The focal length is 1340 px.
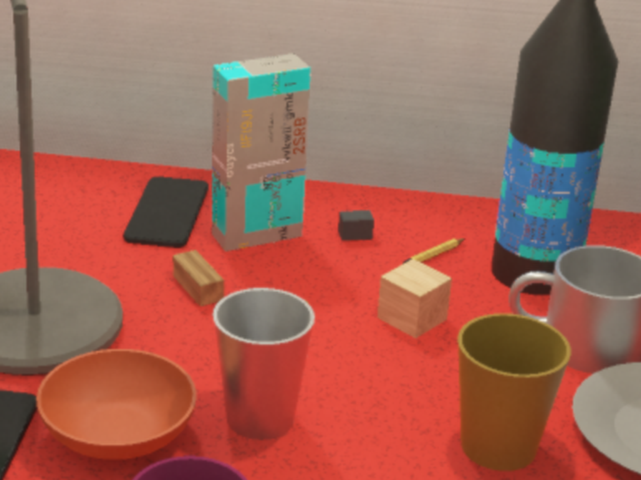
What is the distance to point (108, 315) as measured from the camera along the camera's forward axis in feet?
4.04

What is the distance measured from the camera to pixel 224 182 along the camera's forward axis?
52.72 inches

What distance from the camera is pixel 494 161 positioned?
1.70m

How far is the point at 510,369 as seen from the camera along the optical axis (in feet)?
3.70

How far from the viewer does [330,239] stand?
4.619 ft

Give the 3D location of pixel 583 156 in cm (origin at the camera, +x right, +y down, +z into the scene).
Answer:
(24.2, -7.7, 126.1)

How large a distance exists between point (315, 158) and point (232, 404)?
67.2cm

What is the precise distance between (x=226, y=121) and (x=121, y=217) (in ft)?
0.64

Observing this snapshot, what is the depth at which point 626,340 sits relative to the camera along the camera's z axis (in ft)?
3.96

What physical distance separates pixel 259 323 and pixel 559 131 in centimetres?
33.7

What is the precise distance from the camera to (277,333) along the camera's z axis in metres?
1.13

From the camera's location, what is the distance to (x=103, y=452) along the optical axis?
1.04m

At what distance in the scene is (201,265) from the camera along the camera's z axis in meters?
1.30

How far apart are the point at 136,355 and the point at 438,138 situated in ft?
2.17

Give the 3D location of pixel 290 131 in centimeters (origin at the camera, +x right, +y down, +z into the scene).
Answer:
(-3.0, -10.8, 133.8)

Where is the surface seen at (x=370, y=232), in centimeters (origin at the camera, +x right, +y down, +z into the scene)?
(5.1, -0.8, 140.5)
